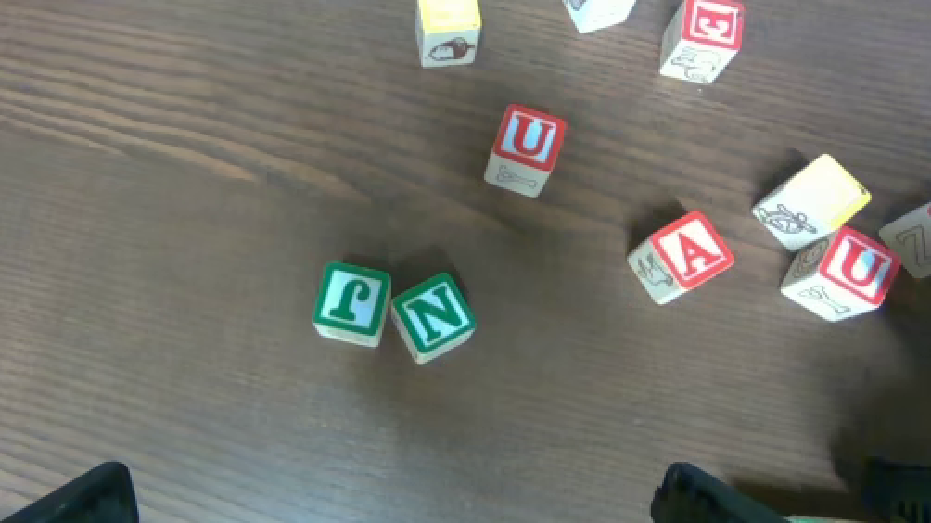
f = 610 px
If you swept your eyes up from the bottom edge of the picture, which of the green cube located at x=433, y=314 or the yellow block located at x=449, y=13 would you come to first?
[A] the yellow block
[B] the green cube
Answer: B
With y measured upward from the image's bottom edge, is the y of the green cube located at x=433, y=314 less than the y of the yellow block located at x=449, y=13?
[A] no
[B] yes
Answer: B
